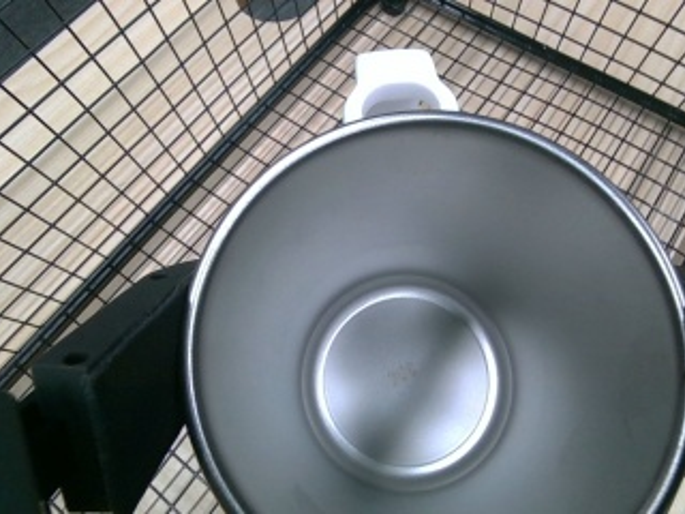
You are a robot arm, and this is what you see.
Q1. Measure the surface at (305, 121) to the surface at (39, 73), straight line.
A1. 148mm.

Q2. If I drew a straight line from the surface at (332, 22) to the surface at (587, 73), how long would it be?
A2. 135mm.

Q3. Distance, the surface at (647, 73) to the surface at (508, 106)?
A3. 73mm.

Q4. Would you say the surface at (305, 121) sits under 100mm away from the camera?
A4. No.

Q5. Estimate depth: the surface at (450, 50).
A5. 239mm.

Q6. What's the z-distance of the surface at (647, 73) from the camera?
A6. 218mm.

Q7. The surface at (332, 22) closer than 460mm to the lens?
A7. Yes.

